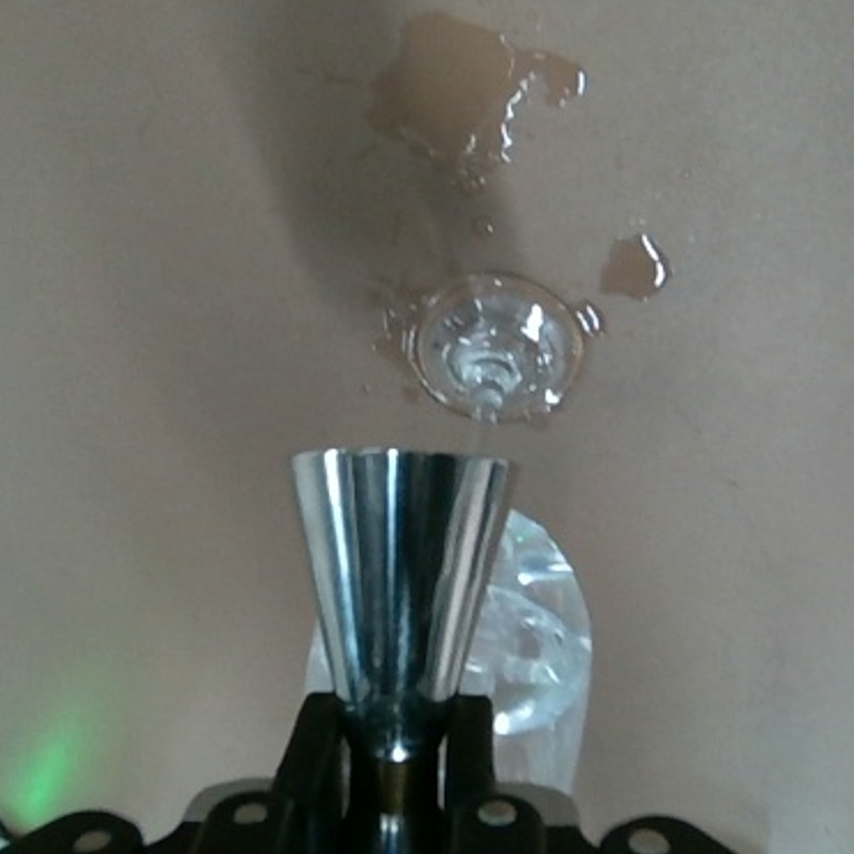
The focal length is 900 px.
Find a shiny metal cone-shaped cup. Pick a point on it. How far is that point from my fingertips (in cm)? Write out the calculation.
Where the fingertips would meet: at (395, 782), depth ≈ 16.4 cm
Shiny metal cone-shaped cup: at (401, 525), depth ≈ 13.6 cm
Ahead = object depth - fingertip depth = 13.6 - 16.4 = -2.8 cm
Right of the fingertips ≈ 0.3 cm
Down from the fingertips ≈ -5.0 cm
Straight-line distance = √(ahead² + right² + down²) = √((-2.8)² + 0.3² + (-5.0)²) = 5.7 cm
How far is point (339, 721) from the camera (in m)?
0.147
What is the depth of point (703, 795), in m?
0.552
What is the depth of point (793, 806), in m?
0.548
